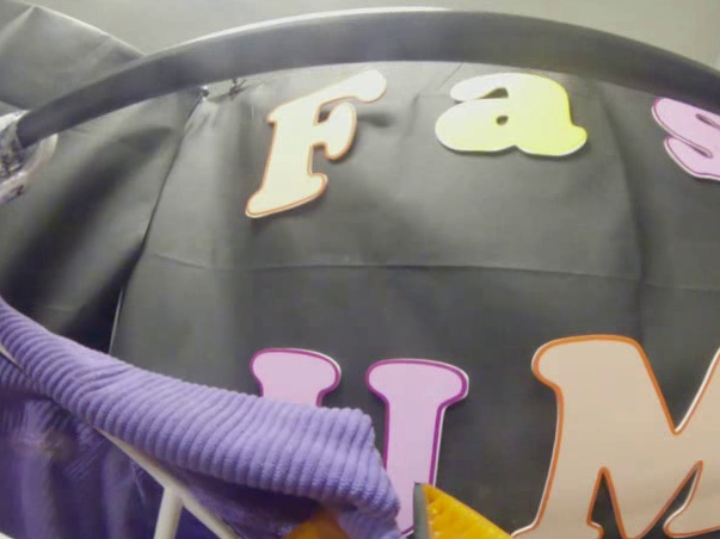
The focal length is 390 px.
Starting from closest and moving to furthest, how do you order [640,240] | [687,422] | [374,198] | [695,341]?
1. [687,422]
2. [695,341]
3. [640,240]
4. [374,198]

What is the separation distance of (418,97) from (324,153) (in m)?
0.219

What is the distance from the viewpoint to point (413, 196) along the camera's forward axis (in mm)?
534

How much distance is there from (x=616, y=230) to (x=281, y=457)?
0.478 metres

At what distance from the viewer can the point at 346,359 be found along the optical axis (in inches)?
17.99

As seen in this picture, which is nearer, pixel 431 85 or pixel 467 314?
pixel 467 314

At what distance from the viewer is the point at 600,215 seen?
0.421m

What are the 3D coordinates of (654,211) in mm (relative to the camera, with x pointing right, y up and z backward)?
(392, 109, -399)

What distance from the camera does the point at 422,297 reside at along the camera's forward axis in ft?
1.479

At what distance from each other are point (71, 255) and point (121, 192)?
0.194 meters

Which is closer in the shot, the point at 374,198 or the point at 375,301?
the point at 375,301

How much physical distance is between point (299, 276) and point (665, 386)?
0.498 meters

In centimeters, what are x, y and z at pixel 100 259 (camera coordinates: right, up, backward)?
(-48.0, 4.3, -59.0)

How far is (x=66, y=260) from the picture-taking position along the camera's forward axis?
528 mm

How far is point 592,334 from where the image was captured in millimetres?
324

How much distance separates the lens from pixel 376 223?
53.0 centimetres

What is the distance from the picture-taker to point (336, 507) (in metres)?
0.094

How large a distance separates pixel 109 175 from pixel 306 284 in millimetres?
530

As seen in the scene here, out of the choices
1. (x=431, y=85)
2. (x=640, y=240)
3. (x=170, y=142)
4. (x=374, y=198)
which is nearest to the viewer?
(x=640, y=240)

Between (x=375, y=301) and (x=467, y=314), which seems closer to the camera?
(x=467, y=314)

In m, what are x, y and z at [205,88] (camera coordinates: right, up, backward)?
(-0.471, 0.641, -0.975)

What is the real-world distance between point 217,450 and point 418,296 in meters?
0.377

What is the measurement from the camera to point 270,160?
0.701 meters
